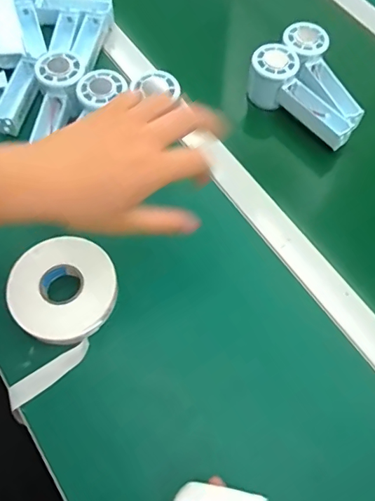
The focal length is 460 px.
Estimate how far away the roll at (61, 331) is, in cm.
44.3
